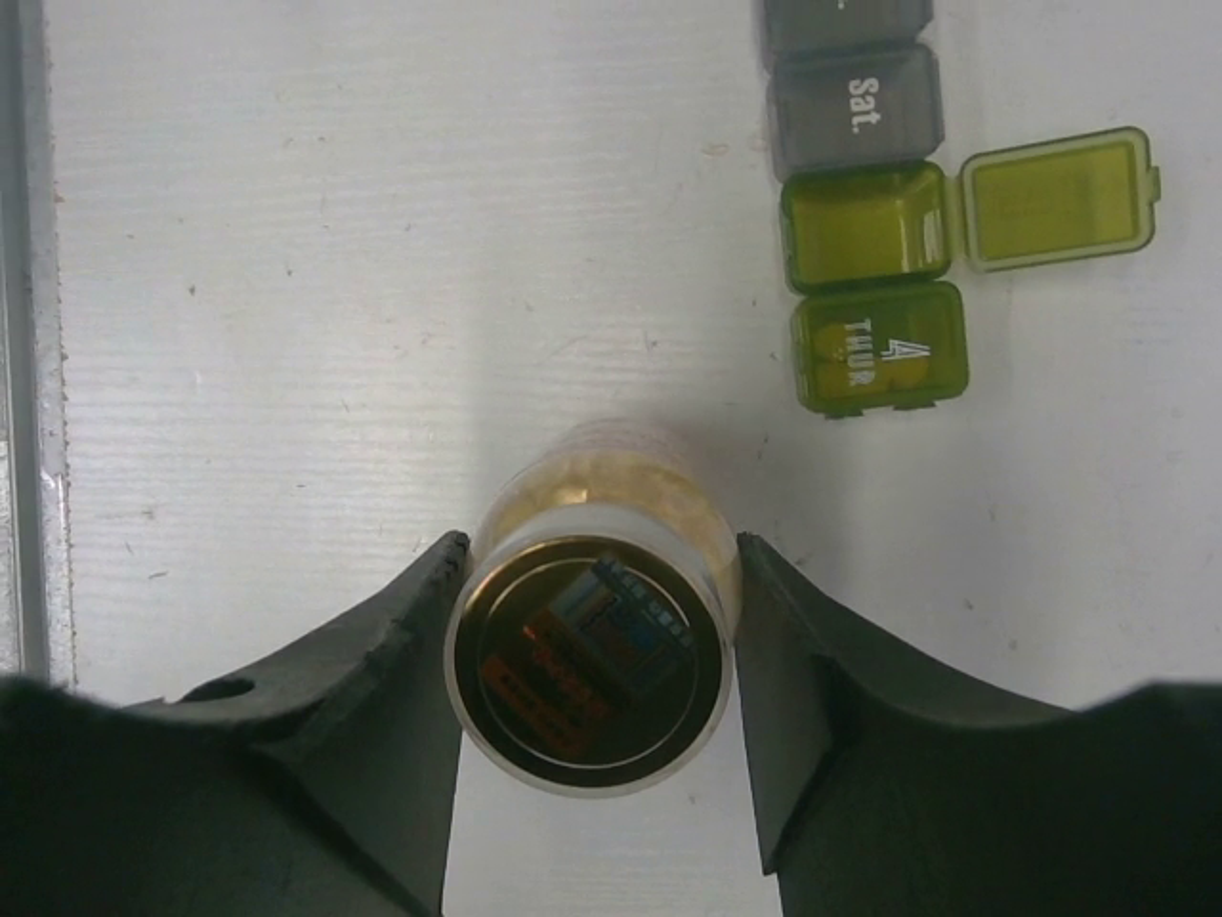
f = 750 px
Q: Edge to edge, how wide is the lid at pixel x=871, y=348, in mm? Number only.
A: 28
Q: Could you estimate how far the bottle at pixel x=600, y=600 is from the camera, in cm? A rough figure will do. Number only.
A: 10
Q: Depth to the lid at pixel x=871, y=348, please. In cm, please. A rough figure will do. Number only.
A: 18
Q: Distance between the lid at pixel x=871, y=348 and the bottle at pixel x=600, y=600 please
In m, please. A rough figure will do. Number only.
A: 0.11
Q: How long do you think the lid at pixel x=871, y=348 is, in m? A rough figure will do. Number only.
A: 0.04
